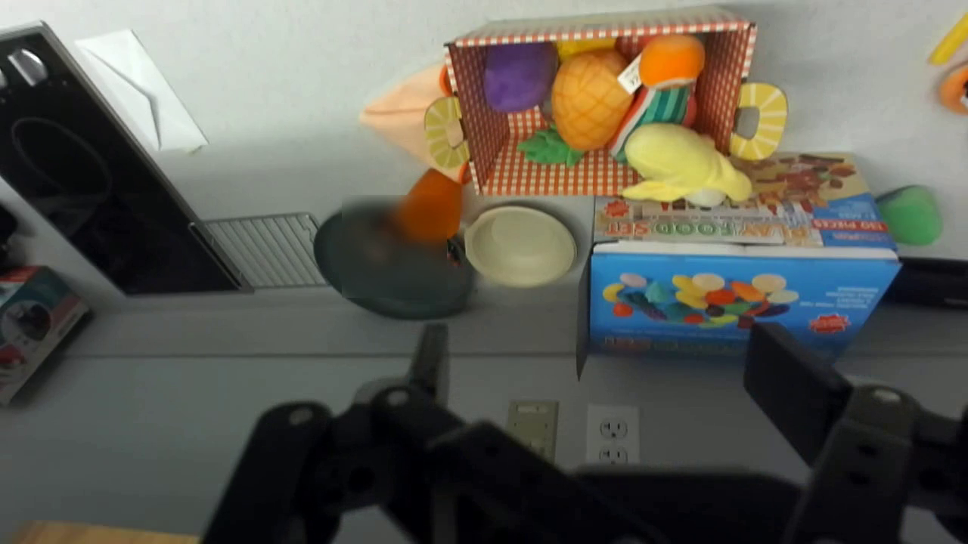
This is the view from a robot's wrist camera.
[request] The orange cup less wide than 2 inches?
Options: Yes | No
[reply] No
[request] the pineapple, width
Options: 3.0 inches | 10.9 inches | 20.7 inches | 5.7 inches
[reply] 3.0 inches
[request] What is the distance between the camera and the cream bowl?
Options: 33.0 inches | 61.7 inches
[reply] 33.0 inches
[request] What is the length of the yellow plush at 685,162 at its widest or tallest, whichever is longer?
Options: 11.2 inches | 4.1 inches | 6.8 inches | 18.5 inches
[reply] 4.1 inches
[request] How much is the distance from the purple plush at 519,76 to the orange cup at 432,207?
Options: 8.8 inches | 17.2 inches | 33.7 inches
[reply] 8.8 inches
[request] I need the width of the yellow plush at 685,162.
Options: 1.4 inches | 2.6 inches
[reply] 2.6 inches
